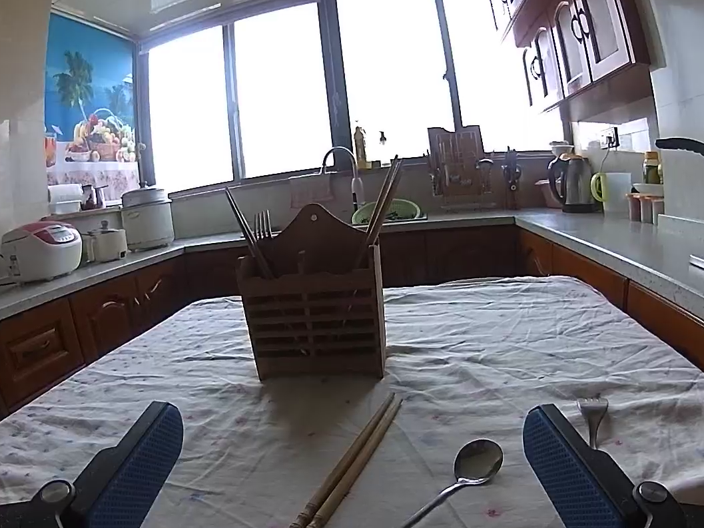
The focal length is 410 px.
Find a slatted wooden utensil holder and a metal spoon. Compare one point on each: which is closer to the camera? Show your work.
Slatted wooden utensil holder: at (310, 323), depth ≈ 42.4 cm
Metal spoon: at (480, 458), depth ≈ 25.1 cm
Depths: 25.1 < 42.4
Answer: metal spoon
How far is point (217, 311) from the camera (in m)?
0.75
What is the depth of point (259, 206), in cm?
223.3
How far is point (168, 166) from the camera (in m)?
2.47
